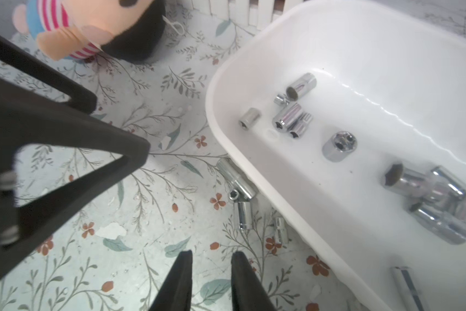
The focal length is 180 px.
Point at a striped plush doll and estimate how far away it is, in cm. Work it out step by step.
Pixel: (74, 27)
Edge pixels: (17, 29), (163, 29)
Span in the image = 163 - 17 = 146 px
Real span: about 18.1 cm
Distance = focal length * real span / span in the image = 180 * 18.1 / 146 = 22.3 cm
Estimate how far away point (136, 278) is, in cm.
16.5
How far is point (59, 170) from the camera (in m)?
0.216
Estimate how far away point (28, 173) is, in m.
0.221
